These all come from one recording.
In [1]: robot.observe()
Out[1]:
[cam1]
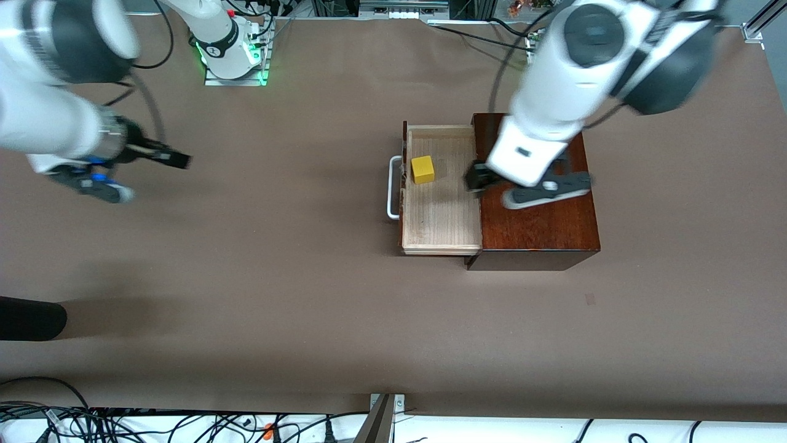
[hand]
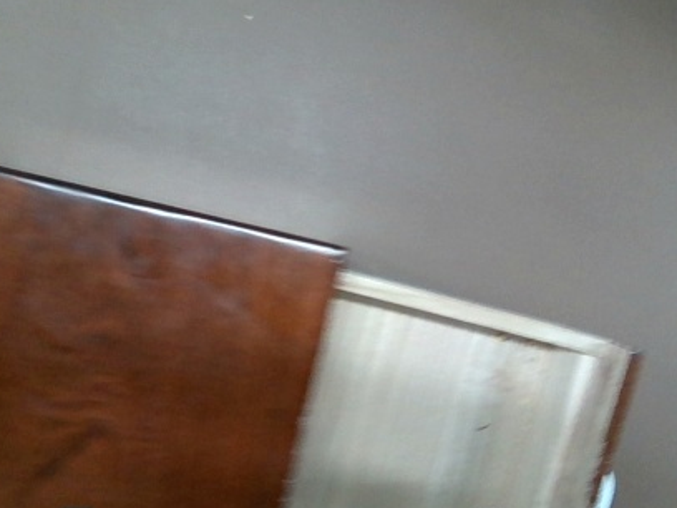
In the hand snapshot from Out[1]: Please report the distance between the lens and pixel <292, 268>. Maybe 31.9 centimeters.
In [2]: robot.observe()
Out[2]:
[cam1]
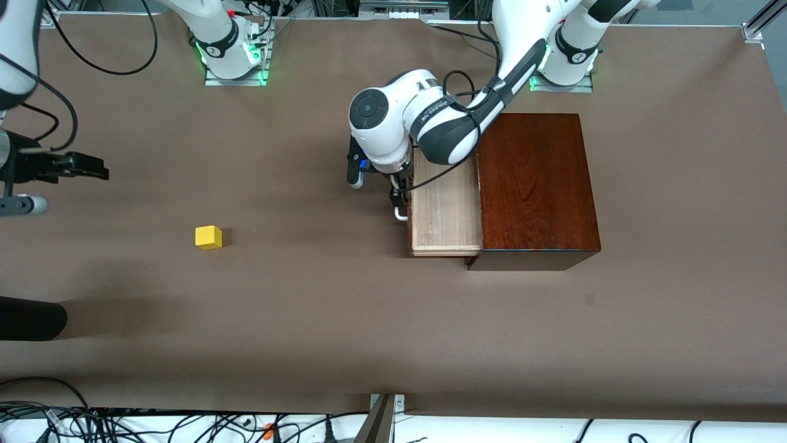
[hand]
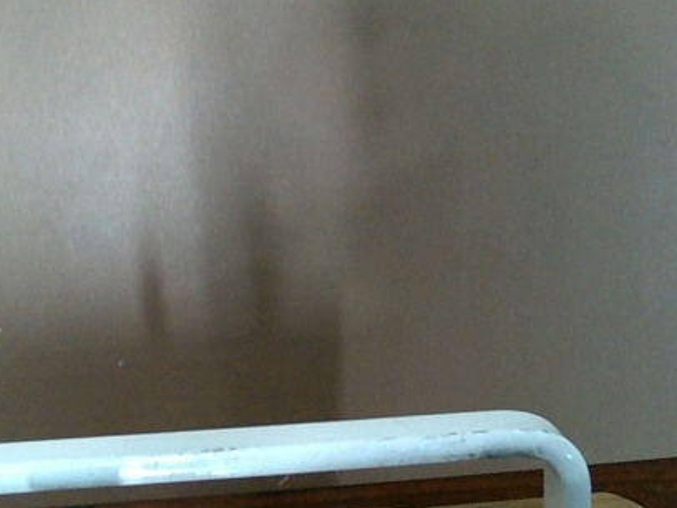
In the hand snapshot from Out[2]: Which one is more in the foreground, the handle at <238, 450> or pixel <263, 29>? The handle at <238, 450>, I think.
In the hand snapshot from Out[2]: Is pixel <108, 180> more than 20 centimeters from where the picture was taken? yes
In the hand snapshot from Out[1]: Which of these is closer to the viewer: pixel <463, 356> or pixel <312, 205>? Pixel <463, 356> sits closer.
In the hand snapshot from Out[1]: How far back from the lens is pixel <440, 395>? Looks like 42.9 centimeters.
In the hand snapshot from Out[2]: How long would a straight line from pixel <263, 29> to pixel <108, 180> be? approx 8.8 centimeters
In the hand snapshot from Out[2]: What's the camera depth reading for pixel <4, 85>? Approximately 25.3 centimeters.
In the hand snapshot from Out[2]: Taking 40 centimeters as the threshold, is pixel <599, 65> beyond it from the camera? no
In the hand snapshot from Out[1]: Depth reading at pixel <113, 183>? Estimated at 51.6 centimeters.
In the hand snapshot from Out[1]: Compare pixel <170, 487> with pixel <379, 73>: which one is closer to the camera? Pixel <170, 487> is closer to the camera.
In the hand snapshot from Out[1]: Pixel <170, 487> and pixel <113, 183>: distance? I'd say 28.0 centimeters.
